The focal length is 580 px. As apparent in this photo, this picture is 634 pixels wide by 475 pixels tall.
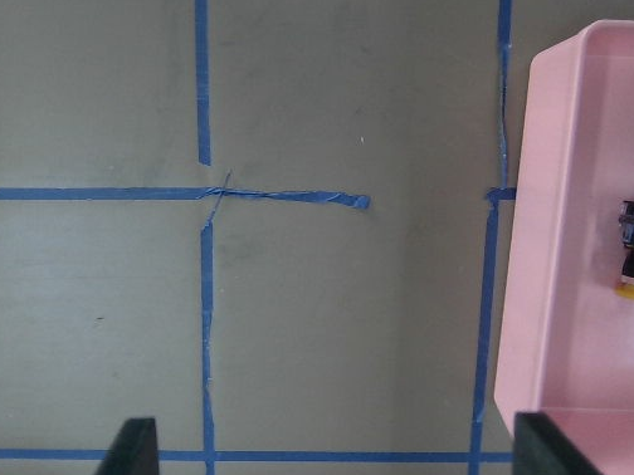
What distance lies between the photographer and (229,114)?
0.462 m

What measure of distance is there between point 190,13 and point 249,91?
0.246 feet

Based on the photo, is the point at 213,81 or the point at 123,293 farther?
the point at 123,293

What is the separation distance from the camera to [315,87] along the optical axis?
46.0cm

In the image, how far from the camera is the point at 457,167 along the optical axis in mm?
476

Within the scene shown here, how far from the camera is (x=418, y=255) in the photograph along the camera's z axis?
491mm

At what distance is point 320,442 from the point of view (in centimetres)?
52.2

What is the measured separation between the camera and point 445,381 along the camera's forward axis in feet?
1.686

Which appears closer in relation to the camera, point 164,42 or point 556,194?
point 556,194

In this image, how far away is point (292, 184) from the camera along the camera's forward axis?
47.5 centimetres

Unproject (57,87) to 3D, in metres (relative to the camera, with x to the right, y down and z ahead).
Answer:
(-0.207, -0.120, 0.453)

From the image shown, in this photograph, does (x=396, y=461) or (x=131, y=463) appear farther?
(x=396, y=461)

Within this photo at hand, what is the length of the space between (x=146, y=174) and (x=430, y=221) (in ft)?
0.774

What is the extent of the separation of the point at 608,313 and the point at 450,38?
10.38 inches

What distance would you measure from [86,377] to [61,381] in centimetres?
2.3

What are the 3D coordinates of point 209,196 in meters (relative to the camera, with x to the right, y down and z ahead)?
(-0.088, -0.034, 0.475)

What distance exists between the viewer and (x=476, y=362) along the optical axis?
1.677ft

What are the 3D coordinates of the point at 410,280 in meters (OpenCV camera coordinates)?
(0.078, 0.036, 0.495)

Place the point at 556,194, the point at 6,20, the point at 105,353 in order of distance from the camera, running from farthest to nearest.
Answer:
the point at 105,353 → the point at 6,20 → the point at 556,194

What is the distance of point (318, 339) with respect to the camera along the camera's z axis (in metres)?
0.503

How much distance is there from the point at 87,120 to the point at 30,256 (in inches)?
4.97

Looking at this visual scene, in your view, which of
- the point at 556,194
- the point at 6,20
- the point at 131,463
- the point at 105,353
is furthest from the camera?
the point at 105,353

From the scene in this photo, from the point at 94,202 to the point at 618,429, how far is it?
0.471 meters
